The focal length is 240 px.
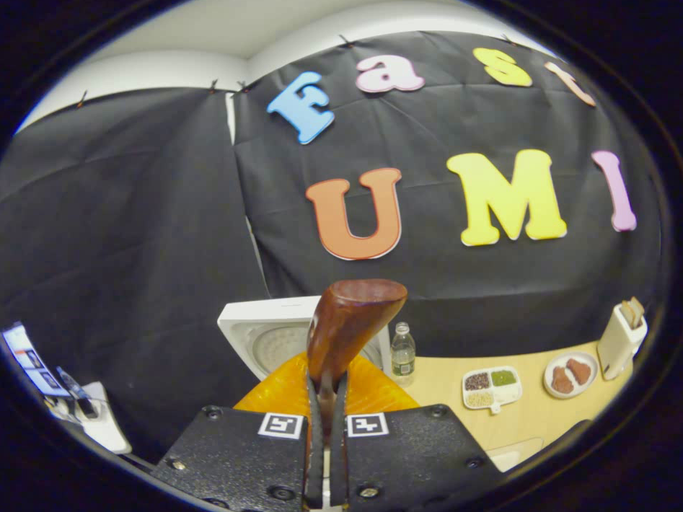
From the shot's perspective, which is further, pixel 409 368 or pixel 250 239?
pixel 250 239

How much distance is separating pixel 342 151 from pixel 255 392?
781 mm

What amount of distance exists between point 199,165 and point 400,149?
2.393 feet

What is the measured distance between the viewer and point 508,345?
0.563m

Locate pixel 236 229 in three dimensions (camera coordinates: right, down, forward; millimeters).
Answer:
(-356, -104, 733)

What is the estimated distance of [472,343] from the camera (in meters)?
0.627

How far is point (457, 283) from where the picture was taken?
0.642 metres

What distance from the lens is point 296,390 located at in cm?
9.1

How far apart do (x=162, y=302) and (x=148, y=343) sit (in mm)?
284

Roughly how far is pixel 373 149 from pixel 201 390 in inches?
52.02

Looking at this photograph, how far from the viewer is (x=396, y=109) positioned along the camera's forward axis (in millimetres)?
620

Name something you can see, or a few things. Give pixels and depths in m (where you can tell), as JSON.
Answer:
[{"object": "white chopstick holder", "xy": [620, 342]}, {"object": "water bottle", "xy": [402, 352]}, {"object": "plate", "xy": [570, 374]}, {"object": "wooden spoon", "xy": [350, 316], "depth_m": 0.080}]

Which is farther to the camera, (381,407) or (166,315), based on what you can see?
(166,315)

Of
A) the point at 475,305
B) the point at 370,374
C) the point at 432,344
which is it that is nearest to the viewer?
the point at 370,374

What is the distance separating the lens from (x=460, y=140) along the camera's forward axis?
57.6 centimetres

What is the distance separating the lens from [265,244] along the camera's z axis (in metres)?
0.843

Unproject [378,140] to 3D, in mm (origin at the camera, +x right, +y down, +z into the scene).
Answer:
(127, -425, 667)

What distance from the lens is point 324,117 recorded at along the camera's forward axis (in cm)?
67.1
